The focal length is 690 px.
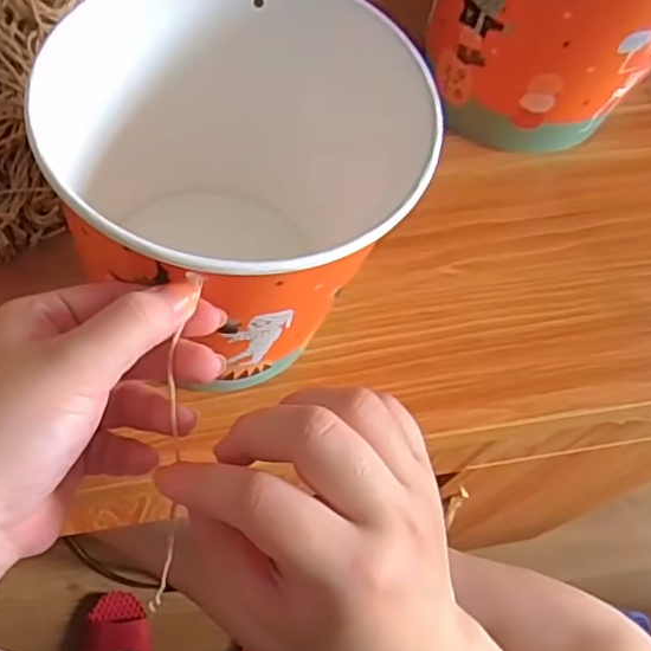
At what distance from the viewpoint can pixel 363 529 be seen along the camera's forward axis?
22.2 centimetres

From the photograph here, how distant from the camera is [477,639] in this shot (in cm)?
28.4

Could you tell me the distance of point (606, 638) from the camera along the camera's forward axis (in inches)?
18.56

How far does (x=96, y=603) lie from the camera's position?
3.083ft

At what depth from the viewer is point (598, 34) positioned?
430mm

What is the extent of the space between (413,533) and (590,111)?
0.34m

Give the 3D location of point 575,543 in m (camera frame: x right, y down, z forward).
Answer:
(0.374, 0.351, 1.153)

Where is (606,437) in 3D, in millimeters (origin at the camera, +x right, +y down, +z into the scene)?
(208, 93, 590)

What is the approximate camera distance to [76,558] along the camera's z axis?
97.5cm

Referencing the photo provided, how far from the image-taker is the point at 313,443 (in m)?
0.22

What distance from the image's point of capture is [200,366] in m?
0.25

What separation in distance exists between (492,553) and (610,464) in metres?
0.49

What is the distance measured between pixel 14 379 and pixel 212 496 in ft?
0.26

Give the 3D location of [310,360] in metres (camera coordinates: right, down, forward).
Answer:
(-0.012, 0.022, 0.396)

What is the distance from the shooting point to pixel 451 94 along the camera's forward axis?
0.49m

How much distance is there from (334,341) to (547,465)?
34.1cm

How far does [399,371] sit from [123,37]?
0.22 meters
